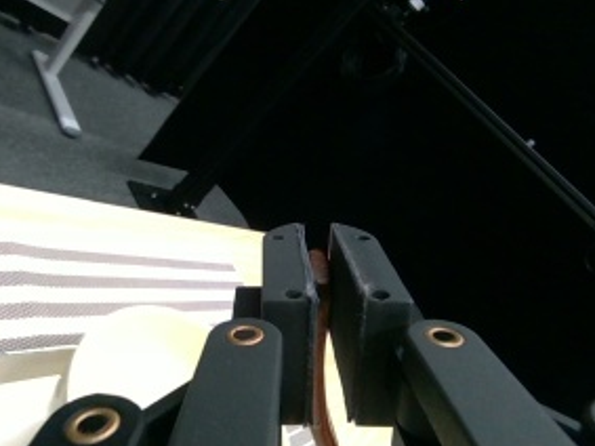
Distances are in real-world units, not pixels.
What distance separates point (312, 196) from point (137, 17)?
129.5cm

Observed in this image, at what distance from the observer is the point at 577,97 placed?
3.844 ft

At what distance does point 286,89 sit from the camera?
58.83 inches

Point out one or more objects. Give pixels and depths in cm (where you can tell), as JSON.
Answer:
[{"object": "spoon handle", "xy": [318, 386]}, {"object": "cream bowl", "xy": [129, 348], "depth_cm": 22.7}]

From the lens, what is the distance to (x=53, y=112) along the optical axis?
162.8 centimetres

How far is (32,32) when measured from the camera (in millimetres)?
1957

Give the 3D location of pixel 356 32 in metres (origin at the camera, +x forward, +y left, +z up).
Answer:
(1.480, -0.187, 0.611)

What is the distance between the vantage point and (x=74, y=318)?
0.276 m

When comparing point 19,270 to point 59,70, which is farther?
point 59,70

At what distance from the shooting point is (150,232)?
40.1 centimetres

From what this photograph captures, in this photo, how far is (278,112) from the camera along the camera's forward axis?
1568mm

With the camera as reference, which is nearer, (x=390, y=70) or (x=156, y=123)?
(x=390, y=70)

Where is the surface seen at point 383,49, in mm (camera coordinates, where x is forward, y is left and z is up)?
(1477, -273, 555)

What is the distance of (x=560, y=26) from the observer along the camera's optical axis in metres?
1.203

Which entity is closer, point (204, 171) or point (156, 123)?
point (204, 171)

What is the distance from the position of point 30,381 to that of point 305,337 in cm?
21.0

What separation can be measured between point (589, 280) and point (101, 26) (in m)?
2.136

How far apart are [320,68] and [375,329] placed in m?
1.555
